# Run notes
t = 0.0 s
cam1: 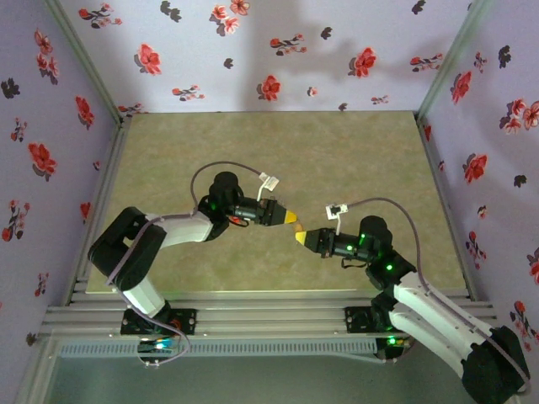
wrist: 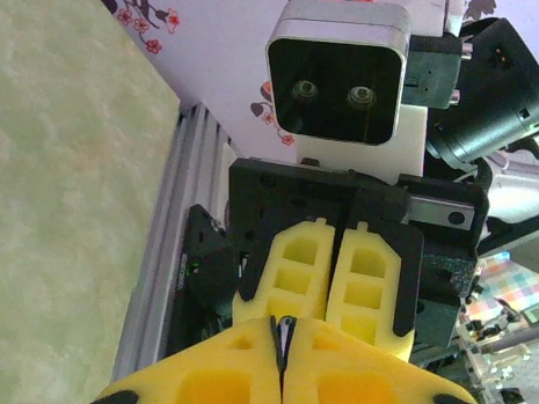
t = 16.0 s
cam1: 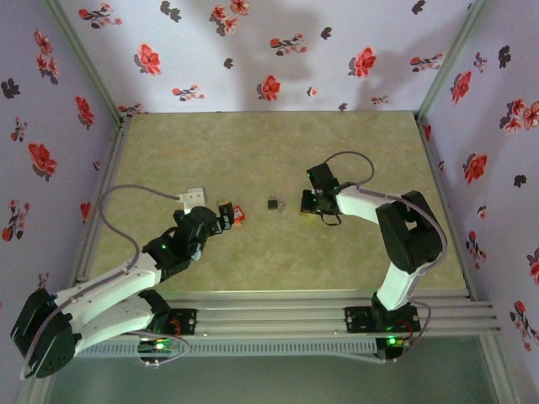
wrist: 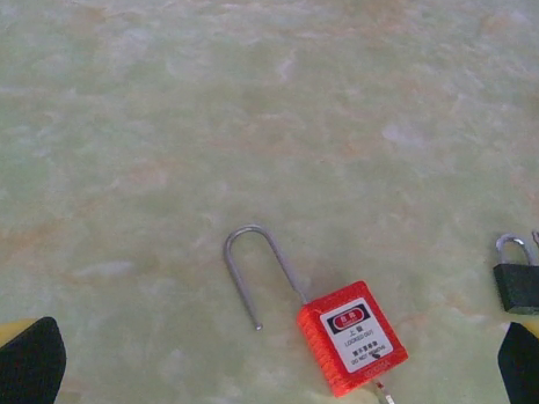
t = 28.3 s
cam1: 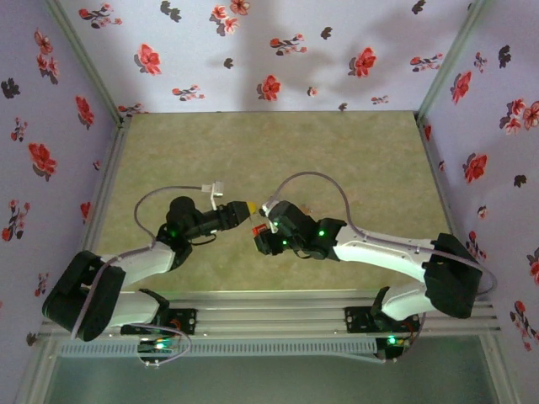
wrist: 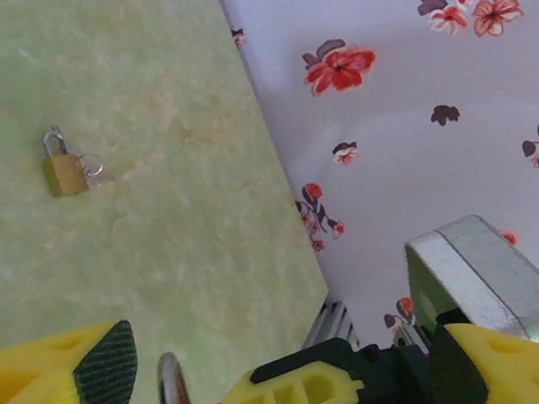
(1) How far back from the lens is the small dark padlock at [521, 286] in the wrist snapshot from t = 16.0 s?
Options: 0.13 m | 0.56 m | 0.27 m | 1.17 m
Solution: 0.27 m
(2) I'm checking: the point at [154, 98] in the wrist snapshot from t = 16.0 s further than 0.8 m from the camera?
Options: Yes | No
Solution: No
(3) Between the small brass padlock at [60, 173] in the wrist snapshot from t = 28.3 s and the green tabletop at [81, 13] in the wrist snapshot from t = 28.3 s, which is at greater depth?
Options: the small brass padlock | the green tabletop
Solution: the green tabletop
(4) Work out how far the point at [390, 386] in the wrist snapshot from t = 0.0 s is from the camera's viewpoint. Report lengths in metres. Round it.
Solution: 0.07 m
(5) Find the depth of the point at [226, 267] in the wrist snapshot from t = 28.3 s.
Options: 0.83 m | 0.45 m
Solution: 0.45 m
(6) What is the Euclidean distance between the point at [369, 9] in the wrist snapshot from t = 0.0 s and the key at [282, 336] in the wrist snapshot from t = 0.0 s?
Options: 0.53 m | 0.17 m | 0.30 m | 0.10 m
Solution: 0.10 m
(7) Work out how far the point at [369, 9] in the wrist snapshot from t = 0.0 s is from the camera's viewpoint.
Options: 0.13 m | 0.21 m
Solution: 0.13 m
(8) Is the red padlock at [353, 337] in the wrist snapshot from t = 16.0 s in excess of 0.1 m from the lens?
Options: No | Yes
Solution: Yes
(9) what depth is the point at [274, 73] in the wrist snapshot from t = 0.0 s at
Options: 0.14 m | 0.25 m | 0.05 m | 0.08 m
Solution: 0.14 m
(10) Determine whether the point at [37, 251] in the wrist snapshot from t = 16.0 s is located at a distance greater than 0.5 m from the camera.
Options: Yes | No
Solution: No
